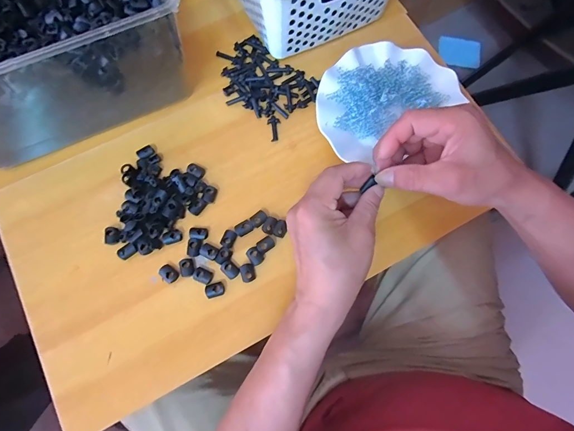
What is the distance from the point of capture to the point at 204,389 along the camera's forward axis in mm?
380

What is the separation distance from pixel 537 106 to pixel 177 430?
124.0 cm

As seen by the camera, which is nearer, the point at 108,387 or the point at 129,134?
the point at 108,387

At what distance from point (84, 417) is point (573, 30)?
5.066ft

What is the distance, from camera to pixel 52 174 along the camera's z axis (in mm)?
393

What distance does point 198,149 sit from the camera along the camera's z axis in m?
0.406

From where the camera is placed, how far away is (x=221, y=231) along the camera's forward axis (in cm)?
37.6

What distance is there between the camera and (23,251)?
36.6 centimetres

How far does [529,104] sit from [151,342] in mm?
1218

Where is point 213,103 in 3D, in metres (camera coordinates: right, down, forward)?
(-0.096, -0.146, 0.422)

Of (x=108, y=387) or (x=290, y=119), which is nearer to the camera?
(x=108, y=387)

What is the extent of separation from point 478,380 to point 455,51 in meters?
1.084

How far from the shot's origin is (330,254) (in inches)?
10.19

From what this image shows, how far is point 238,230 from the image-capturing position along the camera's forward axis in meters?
0.371

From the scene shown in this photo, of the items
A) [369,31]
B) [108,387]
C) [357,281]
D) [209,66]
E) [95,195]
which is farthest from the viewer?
[369,31]

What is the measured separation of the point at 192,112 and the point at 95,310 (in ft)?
0.857

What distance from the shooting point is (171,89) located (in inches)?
16.11

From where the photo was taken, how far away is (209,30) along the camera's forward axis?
17.89 inches

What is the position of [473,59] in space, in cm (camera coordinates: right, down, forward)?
(62.4, -52.1, 106.9)

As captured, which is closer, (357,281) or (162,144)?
(357,281)

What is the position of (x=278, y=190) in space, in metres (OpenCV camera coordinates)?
(-0.010, -0.030, 0.390)

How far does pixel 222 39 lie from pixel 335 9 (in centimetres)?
15.9

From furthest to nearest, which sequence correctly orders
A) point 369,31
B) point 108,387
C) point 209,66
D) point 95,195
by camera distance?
1. point 369,31
2. point 209,66
3. point 95,195
4. point 108,387
